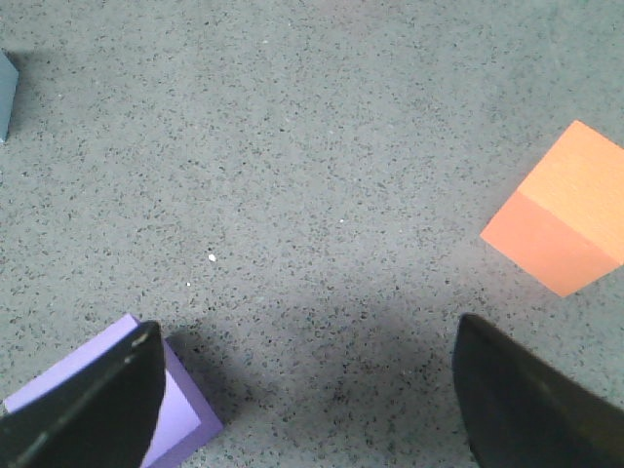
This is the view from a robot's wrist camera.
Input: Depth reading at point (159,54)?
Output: From the lens, point (159,54) is about 359mm away.
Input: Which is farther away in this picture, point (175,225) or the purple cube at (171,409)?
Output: Of point (175,225) and the purple cube at (171,409), the more distant from the viewpoint is point (175,225).
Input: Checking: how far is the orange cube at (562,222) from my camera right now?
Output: The distance between the lens and the orange cube at (562,222) is 240mm.
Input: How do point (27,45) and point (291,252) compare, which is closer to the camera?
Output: For point (27,45) versus point (291,252), closer to the camera is point (291,252).
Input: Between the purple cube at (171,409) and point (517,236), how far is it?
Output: The actual distance between point (517,236) and the purple cube at (171,409) is close to 203mm.
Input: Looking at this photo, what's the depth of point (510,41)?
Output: The distance from the camera to point (510,41) is 368mm.
